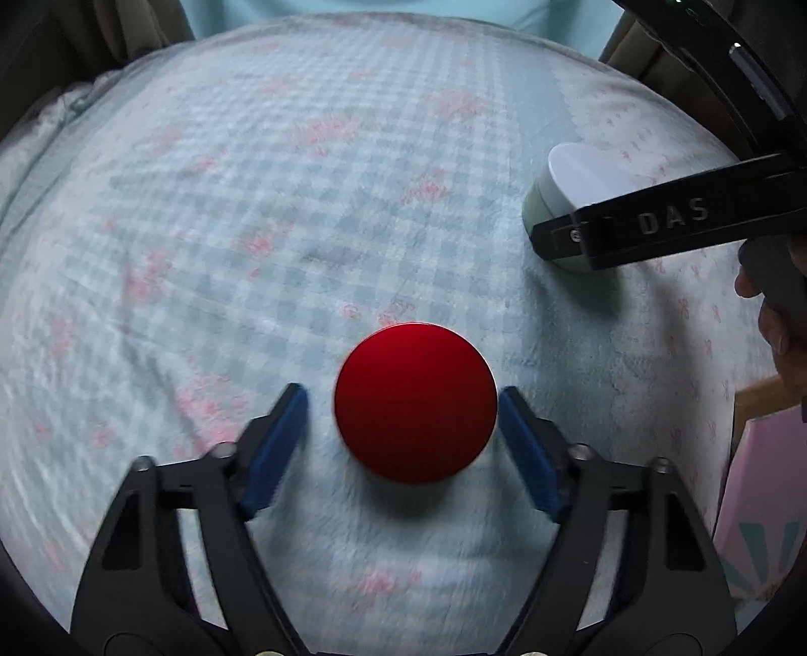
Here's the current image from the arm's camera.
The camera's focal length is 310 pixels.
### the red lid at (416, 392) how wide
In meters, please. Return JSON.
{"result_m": 0.051}

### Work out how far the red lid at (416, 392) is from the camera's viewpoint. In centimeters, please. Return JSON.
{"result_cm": 9.3}

